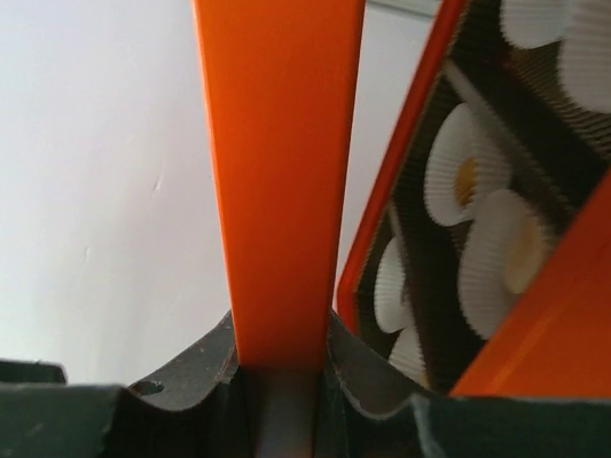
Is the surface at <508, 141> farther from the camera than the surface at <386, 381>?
Yep
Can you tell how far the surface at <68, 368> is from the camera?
46.1 cm
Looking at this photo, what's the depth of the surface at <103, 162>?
45.1 cm
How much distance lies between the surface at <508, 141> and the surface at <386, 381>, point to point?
15.3 cm
